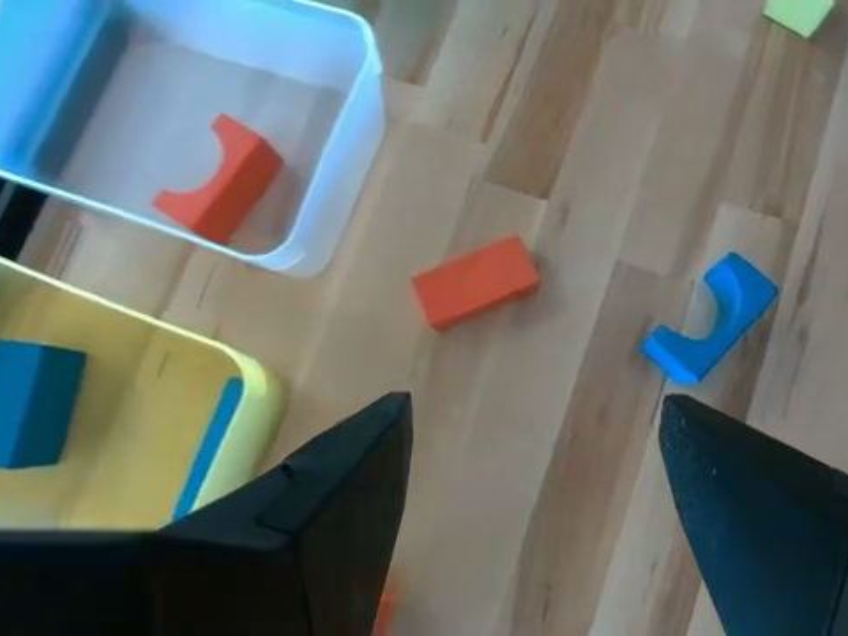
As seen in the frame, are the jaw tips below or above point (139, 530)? Above
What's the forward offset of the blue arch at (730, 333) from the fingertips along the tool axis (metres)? ~0.153 metres
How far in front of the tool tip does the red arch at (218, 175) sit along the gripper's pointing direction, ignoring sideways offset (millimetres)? ~201 millimetres
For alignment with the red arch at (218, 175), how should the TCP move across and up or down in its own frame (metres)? Left 0.152 metres, up 0.027 metres
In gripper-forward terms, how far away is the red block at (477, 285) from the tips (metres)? ~0.184 metres
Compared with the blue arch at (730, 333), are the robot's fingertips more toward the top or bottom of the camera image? Bottom
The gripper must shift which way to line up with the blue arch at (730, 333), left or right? Right
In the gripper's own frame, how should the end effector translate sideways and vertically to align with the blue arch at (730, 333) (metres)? Right 0.099 metres, down 0.040 metres
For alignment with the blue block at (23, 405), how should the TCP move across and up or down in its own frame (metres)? Left 0.240 metres, down 0.076 metres
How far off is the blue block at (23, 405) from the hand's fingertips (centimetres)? ~29.1 centimetres
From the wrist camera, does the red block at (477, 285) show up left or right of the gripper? Left
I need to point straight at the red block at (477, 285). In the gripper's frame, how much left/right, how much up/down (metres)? Left 0.020 metres, down 0.026 metres
